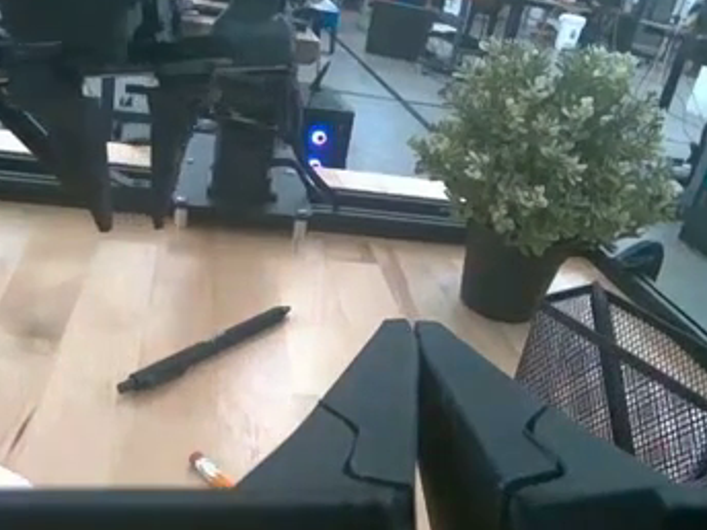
the surface at (126, 5) vs the pen at (204, 352) nearer ... the surface at (126, 5)
measured depth of the surface at (621, 457) ... 64mm
distance from the pen at (204, 352) to the surface at (607, 200) ... 282mm
the surface at (75, 376) depth ... 383mm
spatial distance the surface at (126, 5) to the surface at (457, 491) ... 258mm
closer: the surface at (607, 253) or the surface at (31, 317) ... the surface at (31, 317)
the surface at (607, 200) camera range ... 441mm
